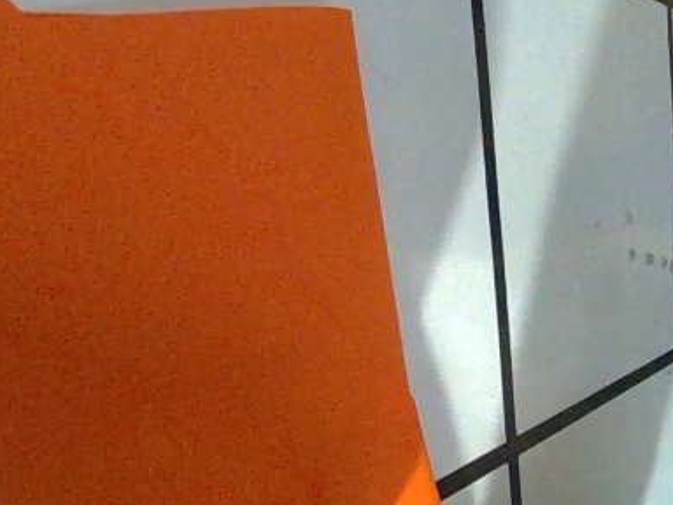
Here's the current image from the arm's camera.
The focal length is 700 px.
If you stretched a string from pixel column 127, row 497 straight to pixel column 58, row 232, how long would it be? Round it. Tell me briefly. Approximately 0.03 m.
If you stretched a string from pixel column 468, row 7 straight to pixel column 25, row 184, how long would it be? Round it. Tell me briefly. Approximately 0.09 m.
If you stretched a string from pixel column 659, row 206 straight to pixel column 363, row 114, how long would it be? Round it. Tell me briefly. Approximately 0.12 m.
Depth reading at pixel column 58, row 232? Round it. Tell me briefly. 0.07 m or so.
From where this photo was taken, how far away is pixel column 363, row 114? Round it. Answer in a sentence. It's about 0.10 m away.
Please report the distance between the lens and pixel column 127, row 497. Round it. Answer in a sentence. It's 0.07 m away.
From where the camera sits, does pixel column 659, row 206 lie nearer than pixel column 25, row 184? No
